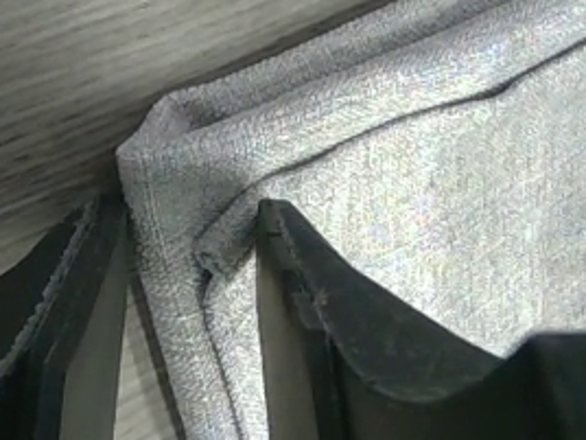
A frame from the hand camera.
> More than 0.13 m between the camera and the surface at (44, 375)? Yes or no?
no
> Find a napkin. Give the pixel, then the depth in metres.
(552, 145), 0.21 m
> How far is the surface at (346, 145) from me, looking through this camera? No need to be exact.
~0.17 m
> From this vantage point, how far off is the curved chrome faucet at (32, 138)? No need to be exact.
This image doesn't seem to have a curved chrome faucet in it.
